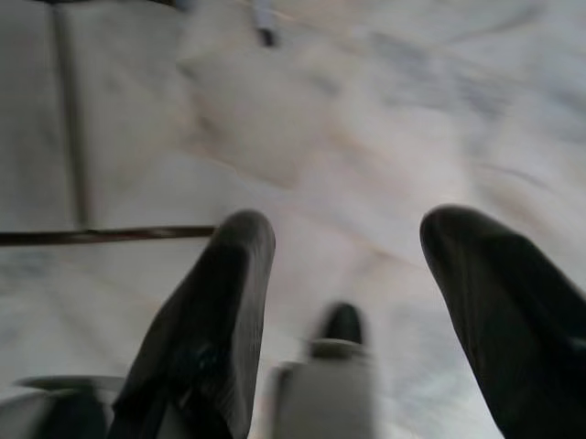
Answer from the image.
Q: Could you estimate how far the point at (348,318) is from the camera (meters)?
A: 0.538 m
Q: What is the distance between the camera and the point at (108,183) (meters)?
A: 0.768 m
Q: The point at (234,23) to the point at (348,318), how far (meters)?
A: 0.625 m
